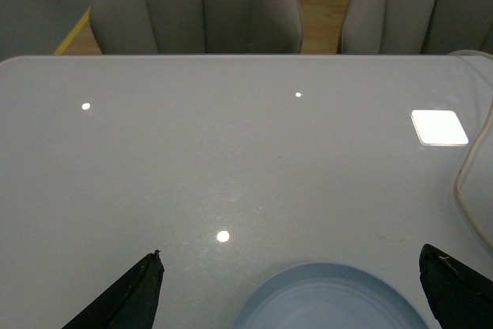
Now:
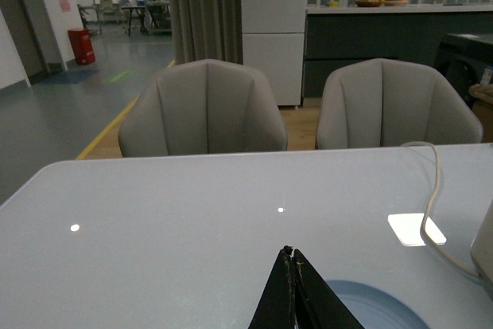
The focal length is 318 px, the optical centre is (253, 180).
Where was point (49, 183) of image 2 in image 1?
[4, 88]
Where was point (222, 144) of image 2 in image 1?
[222, 35]
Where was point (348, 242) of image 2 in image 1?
[358, 199]
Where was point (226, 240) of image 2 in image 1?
[207, 185]
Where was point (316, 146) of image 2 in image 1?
[338, 46]
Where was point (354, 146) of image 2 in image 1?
[388, 49]
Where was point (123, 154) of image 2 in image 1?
[100, 46]
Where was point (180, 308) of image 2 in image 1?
hidden
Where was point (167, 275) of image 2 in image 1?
[133, 229]
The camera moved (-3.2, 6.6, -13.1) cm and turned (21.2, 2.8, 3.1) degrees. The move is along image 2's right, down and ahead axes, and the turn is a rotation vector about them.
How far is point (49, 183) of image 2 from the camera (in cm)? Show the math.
In image 1: (4, 88)
Lens distortion: small
With the camera's turn undone = (4, 88) rotated by (-21.2, -2.8, -3.1) degrees = (-16, 221)
Parallax in x = -16 - 49 = -65 px
Pixels from centre = -16 - 253 = -269 px
Depth = (focal length * move right - pixels from centre * move ahead) / parallax = (318 * (-3.2) - (-269) * (-13.1)) / (-65) = (-1017.6 - 3523.9) / (-65) = -4541.5 / (-65) = 69.9 cm
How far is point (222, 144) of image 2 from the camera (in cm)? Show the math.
In image 1: (222, 35)
Lens distortion: small
With the camera's turn undone = (222, 35) rotated by (-21.2, -2.8, -3.1) degrees = (205, 163)
Parallax in y = 163 - 144 = 19 px
Pixels from centre = 163 - 180 = -17 px
Depth = (focal length * move down - pixels from centre * move ahead) / parallax = (318 * 6.6 - (-17) * (-13.1)) / 19 = (2098.8 - 222.7) / 19 = 1876.1 / 19 = 98.7 cm
